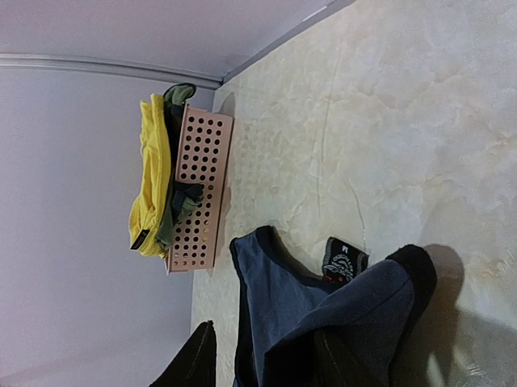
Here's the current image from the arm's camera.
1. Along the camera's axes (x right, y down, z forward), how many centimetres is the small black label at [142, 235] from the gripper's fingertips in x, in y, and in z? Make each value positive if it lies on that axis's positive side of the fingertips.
(-17.0, 1.0, 27.7)
